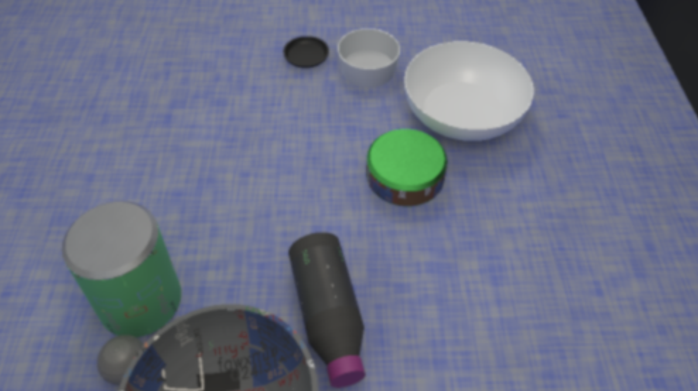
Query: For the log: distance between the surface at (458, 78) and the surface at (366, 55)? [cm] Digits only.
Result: 12.2
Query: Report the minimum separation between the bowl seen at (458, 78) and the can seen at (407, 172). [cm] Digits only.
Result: 1.0
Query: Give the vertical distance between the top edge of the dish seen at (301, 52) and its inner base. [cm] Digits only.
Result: 0.7
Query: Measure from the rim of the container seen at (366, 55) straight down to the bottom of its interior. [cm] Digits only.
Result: 3.0
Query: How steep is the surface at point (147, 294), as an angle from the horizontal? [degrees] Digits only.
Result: 90
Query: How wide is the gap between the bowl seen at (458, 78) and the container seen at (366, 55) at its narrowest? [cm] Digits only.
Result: 2.5
